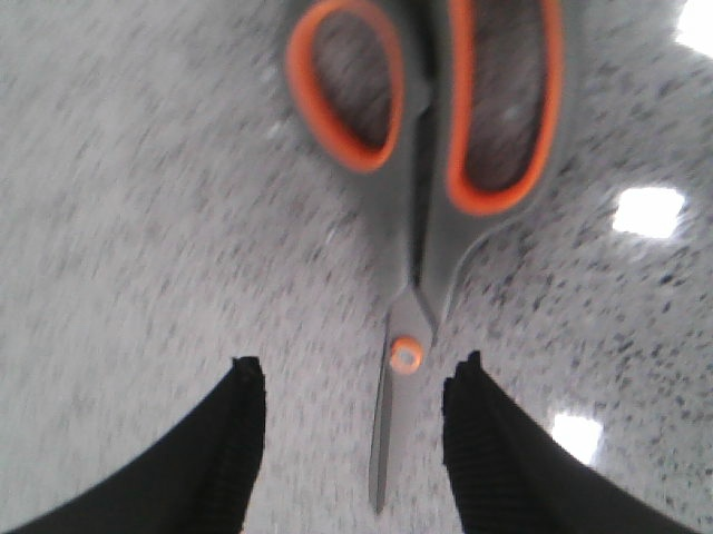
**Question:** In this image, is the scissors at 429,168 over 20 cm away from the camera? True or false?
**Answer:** false

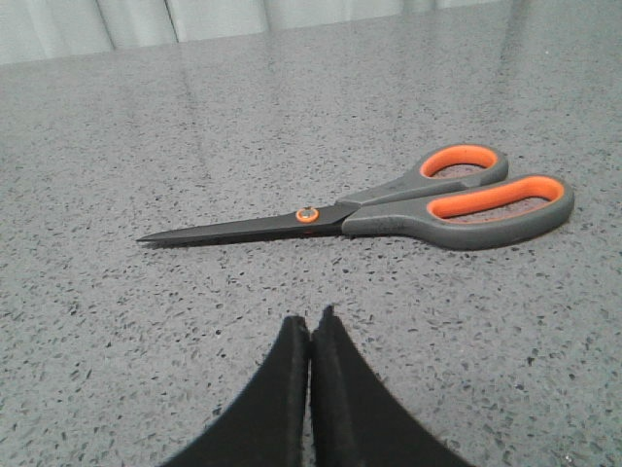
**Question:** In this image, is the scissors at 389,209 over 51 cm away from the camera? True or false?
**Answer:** false

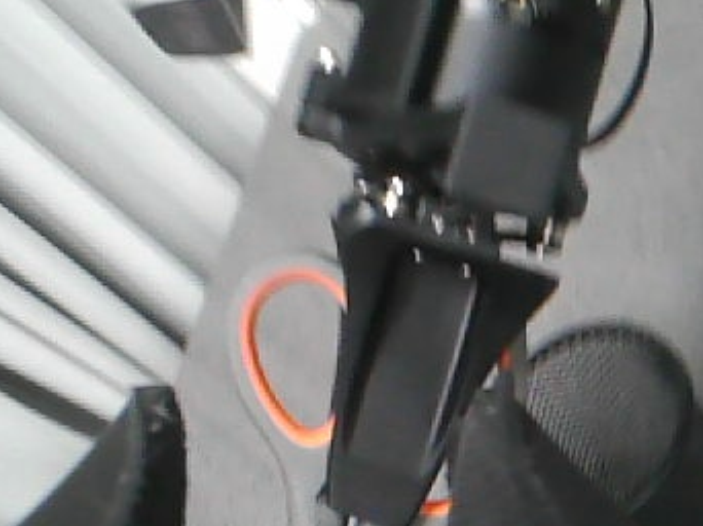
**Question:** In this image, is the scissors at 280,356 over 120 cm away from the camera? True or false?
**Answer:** false

